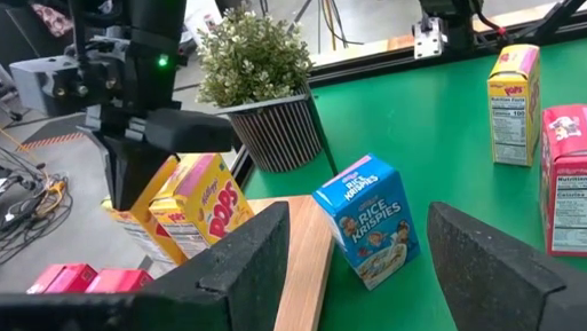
**Question:** If the image were cropped to keep only x >= width / 2, would the yellow box @ <199, 206> be cut out?
**Answer:** yes

**Question:** If a crop mistakenly cut the yellow box @ <199, 206> out of the photo, which half was removed, left or right?
**Answer:** left

